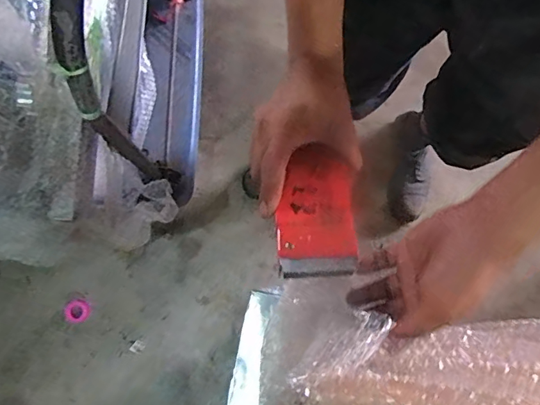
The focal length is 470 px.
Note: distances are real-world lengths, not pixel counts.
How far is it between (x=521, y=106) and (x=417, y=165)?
620mm

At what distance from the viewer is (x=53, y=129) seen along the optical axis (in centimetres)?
66.3

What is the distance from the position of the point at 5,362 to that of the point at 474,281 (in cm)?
120.0

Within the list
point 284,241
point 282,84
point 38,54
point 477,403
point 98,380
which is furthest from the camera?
point 98,380

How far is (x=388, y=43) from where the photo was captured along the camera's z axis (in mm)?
728

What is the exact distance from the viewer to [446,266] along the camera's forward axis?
353mm

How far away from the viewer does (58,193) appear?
2.133 feet

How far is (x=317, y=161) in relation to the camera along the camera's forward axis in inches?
16.81

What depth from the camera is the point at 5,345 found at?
1.18 meters

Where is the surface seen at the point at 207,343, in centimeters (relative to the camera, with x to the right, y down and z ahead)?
(-15.8, 35.8, 119.0)

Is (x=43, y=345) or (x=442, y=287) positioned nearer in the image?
(x=442, y=287)

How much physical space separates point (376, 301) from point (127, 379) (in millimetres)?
930

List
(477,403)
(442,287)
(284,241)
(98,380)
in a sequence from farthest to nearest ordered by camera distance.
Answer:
1. (98,380)
2. (284,241)
3. (442,287)
4. (477,403)

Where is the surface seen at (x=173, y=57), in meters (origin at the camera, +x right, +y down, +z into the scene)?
(-0.217, -0.330, 1.075)

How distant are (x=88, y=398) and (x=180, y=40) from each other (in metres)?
0.89

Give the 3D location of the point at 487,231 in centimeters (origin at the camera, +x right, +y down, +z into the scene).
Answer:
(16.5, 2.2, 34.4)

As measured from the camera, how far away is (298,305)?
0.42 metres

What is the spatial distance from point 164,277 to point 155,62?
0.53 metres

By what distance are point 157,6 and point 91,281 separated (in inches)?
26.93

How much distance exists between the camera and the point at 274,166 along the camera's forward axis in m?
0.41

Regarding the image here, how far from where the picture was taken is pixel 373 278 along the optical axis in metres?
0.44

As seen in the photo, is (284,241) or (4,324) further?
(4,324)

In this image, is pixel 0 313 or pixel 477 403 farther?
pixel 0 313
